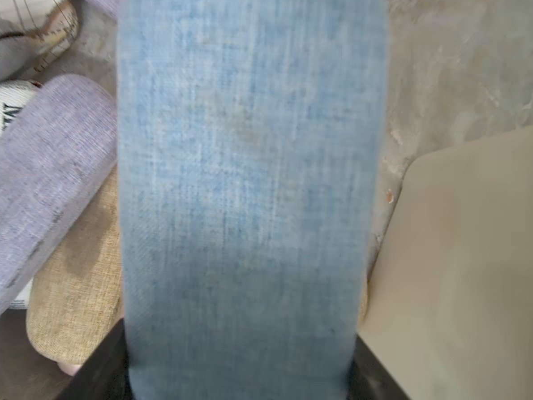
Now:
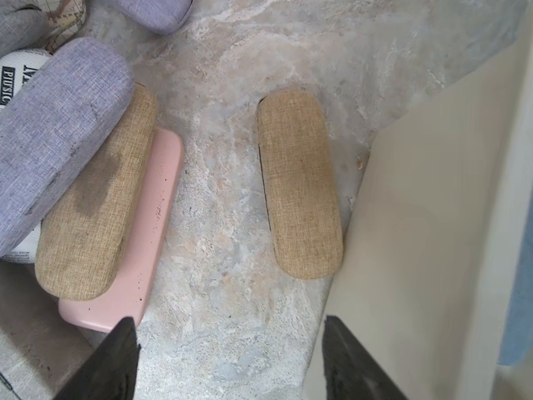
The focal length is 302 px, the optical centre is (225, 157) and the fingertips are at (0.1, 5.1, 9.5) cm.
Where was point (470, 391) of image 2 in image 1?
out of view
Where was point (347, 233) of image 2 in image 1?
[372, 277]
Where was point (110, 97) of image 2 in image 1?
[96, 152]
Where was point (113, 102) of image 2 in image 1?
[101, 158]
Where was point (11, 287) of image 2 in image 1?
[7, 338]
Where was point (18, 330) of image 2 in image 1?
[11, 394]
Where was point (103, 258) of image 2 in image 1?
[97, 322]
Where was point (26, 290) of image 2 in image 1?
[23, 337]
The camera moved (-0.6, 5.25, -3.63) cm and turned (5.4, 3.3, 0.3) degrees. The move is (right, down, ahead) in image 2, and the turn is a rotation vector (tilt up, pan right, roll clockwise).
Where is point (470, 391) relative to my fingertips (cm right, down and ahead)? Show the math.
In image 1: out of view, so can't triangulate
Depth ≈ 11.3 cm
Right of the camera ≈ 9.2 cm
Down from the camera ≈ 8.1 cm
Offset = (right, down, depth) − fingertips = (9.2, 8.1, 11.3) − (0.1, 5.1, 9.5) = (9.1, 3.0, 1.8) cm
Would closing now pinch that exact spot? no
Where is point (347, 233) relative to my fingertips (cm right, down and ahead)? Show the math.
In image 1: (372, 277)
Lens distortion: small
Corrected for the turn = (372, 277) rotated by (-5.4, -3.3, -0.3) degrees = (357, 307)
Parallax in y = 307 − 233 = 74 px
Pixels from centre = 307 − 157 = 150 px
Depth = (focal length × move down − pixels from centre × move ahead) ÷ parallax = (302 × 5.25 − 150 × (-3.63)) ÷ 74 = (1585.5 − (-544.5)) ÷ 74 = 2130 ÷ 74 = 28.8 cm
Right of the camera ≈ 11.7 cm
Down from the camera ≈ 6.7 cm
Offset = (right, down, depth) − fingertips = (11.7, 6.7, 28.8) − (0.1, 5.1, 9.5) = (11.6, 1.6, 19.3) cm
Would closing now pinch that exact spot? no
